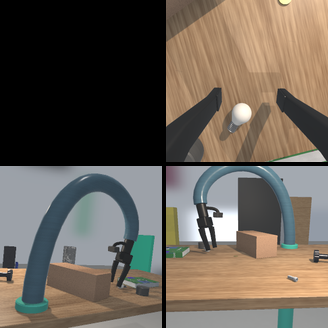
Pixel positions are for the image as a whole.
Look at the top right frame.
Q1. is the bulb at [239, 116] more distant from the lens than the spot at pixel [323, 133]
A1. Yes

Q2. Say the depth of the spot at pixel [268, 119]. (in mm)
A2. 167 millimeters

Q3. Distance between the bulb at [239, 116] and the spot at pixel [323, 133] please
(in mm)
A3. 84 millimeters

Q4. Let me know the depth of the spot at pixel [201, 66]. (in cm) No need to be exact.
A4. 16 centimeters

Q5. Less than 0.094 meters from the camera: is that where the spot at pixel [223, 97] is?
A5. No

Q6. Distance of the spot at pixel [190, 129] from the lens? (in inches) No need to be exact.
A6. 3 inches

